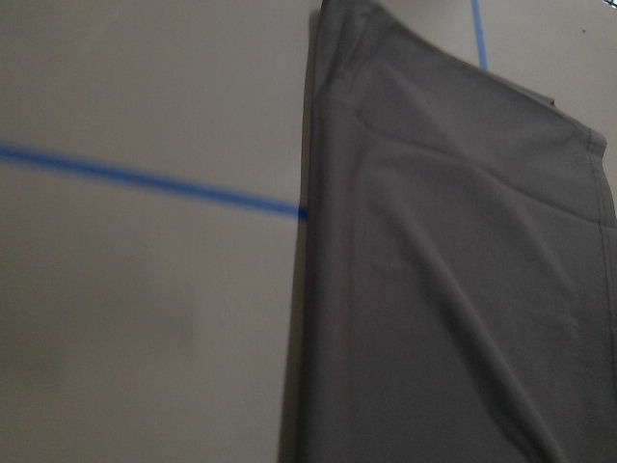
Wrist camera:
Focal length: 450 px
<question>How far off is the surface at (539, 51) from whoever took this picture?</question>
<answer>0.481m or so.</answer>
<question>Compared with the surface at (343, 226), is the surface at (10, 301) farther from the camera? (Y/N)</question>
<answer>N</answer>
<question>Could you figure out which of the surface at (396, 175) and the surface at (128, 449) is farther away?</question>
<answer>The surface at (396, 175), I'd say.</answer>
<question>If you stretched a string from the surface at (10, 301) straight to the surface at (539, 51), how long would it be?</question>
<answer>Roughly 0.526m in a straight line.</answer>
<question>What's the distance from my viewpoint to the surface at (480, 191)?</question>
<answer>The surface at (480, 191) sits about 0.374m away.</answer>
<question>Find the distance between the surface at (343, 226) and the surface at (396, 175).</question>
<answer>It's about 0.068m.</answer>
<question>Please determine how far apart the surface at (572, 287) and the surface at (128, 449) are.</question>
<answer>Just about 0.369m.</answer>
